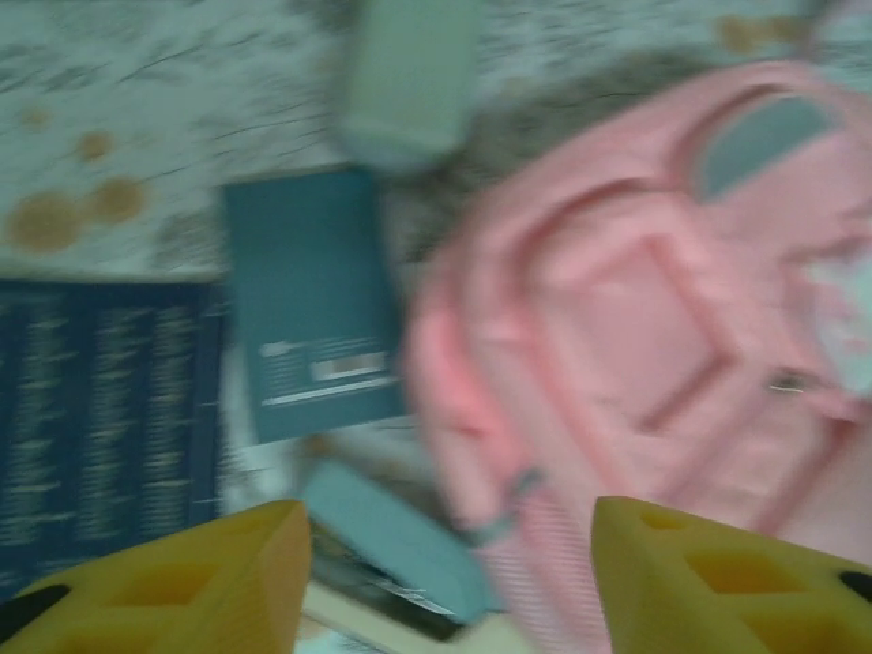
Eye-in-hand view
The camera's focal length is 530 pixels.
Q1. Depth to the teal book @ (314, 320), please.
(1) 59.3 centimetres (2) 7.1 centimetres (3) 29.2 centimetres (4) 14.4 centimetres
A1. 3

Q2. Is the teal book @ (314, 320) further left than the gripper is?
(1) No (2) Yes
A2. 2

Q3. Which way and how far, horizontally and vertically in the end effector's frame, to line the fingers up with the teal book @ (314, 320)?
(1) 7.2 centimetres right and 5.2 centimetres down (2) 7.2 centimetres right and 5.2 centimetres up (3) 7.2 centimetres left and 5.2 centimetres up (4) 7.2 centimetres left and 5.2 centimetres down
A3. 4

